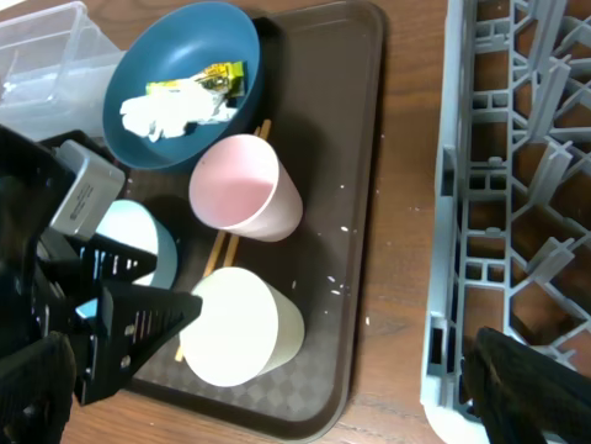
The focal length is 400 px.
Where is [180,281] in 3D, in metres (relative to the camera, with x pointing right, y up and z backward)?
(-0.115, -0.059, -0.390)

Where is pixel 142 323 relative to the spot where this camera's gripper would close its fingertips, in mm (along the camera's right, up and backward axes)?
(-79, -23, -126)

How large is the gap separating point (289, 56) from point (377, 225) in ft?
0.694

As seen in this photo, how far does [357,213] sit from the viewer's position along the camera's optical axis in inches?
13.60

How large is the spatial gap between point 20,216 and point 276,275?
211mm

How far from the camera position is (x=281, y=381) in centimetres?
32.7

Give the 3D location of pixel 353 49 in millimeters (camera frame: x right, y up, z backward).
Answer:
(57, 169, -397)

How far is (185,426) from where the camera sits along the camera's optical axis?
349 mm

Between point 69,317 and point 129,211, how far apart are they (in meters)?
0.211

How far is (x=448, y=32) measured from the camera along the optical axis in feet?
0.835

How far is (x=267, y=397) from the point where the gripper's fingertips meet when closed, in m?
0.258

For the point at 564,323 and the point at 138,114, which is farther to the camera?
the point at 138,114

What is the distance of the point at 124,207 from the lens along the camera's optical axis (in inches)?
15.30

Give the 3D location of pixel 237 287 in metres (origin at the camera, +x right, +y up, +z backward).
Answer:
(-0.041, -0.045, -0.273)

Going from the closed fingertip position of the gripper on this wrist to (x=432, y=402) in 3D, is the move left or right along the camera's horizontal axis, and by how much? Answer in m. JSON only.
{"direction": "right", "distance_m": 0.075}

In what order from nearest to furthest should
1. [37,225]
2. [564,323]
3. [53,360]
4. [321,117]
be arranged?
[53,360]
[37,225]
[564,323]
[321,117]

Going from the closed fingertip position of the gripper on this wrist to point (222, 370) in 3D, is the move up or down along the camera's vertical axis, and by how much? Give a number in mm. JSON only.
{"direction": "down", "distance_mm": 63}

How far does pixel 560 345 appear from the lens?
268 millimetres

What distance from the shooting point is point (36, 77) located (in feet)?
1.955

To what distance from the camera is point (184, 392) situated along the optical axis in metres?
0.354

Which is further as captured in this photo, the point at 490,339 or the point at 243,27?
the point at 243,27

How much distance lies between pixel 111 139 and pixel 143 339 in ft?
0.917

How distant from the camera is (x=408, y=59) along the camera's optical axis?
374mm

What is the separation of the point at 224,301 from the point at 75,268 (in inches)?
3.87

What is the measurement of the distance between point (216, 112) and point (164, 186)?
0.101 metres

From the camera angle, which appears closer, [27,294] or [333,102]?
[27,294]

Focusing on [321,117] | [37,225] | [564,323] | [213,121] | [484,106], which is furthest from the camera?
[213,121]
